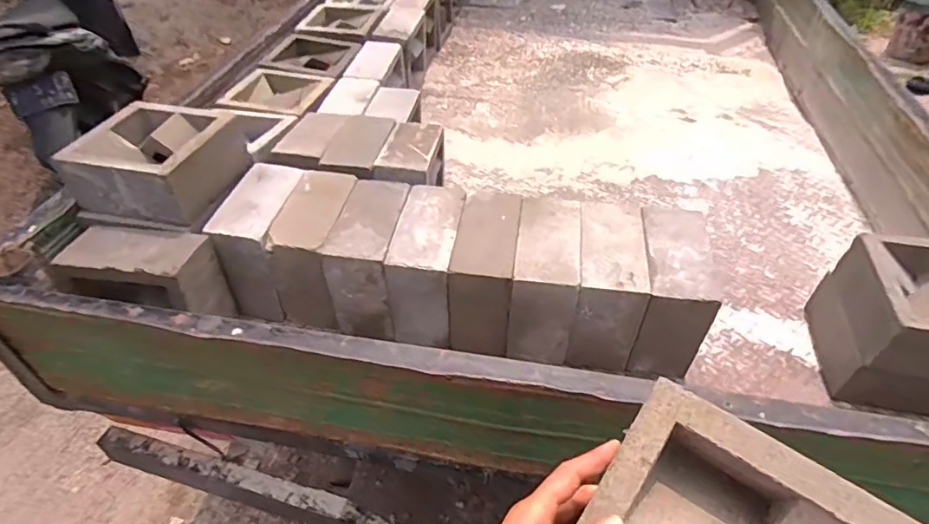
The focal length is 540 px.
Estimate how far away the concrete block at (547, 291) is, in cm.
92.2
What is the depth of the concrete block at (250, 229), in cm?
95.3
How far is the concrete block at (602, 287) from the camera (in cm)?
91.3
